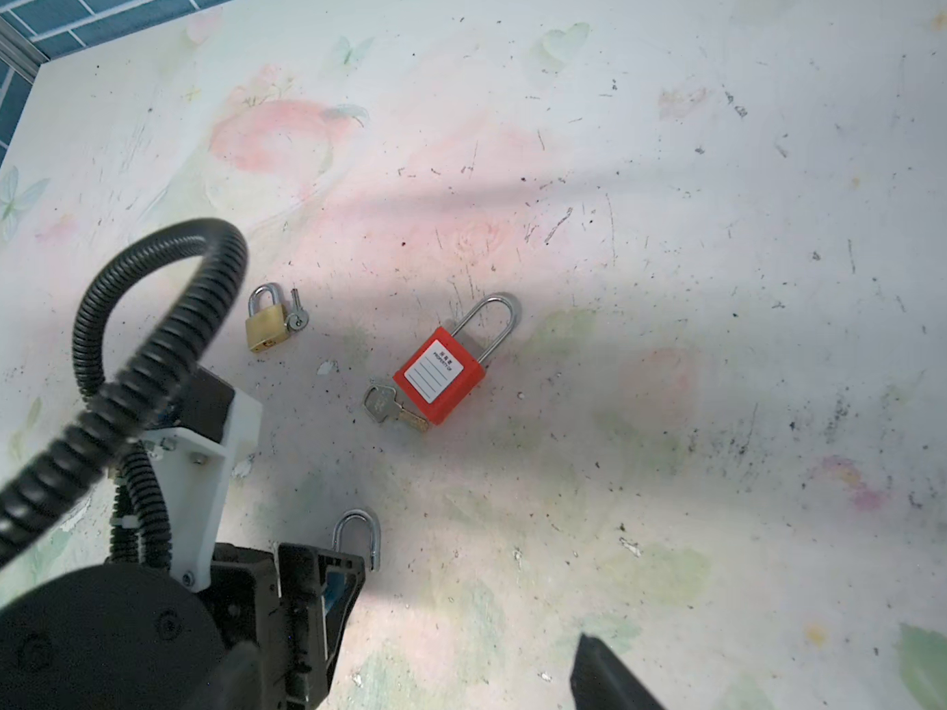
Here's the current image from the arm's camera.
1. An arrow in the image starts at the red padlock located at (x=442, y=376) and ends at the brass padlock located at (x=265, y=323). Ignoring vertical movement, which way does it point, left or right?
Left
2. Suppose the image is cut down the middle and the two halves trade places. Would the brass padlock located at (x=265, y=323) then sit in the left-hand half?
No
